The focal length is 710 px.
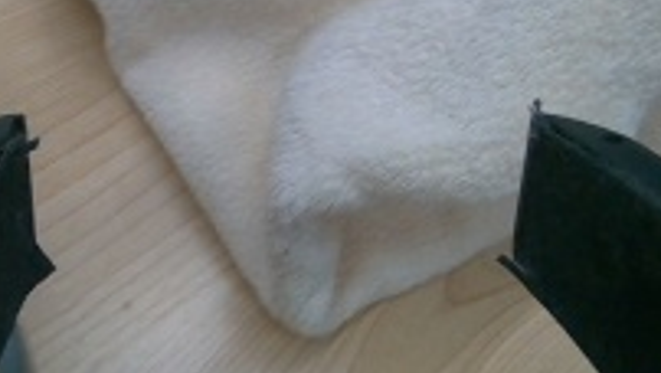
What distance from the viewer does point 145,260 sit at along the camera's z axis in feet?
0.718

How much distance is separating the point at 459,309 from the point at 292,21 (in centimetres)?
10.4

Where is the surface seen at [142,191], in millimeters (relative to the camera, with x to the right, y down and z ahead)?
(-62, 2, 229)

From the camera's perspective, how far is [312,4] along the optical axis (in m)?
0.218

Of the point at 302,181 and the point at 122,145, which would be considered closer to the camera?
the point at 302,181

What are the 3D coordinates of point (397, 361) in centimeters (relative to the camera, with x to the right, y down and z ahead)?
(1.8, 5.1, 22.4)

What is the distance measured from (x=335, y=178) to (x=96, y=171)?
0.287ft

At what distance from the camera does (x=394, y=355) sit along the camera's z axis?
0.224 metres

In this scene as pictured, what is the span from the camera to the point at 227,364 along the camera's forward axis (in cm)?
21.0

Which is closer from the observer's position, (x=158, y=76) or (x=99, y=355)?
(x=99, y=355)

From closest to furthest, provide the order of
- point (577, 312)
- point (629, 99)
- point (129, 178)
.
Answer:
point (577, 312), point (629, 99), point (129, 178)

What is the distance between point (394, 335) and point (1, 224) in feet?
0.527

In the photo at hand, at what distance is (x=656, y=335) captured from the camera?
0.272 feet

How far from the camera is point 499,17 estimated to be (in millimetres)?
203

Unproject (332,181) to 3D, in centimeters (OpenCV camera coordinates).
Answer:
(0.0, -0.2, 19.0)

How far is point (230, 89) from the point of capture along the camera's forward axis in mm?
225

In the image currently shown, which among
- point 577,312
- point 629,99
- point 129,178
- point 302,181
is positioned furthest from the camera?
point 129,178

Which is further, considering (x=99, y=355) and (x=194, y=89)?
(x=194, y=89)

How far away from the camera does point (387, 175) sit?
19.2cm

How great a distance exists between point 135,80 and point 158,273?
0.067m

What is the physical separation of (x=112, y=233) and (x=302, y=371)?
0.071m

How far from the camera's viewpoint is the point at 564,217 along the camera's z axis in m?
0.097

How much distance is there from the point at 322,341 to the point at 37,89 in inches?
5.11
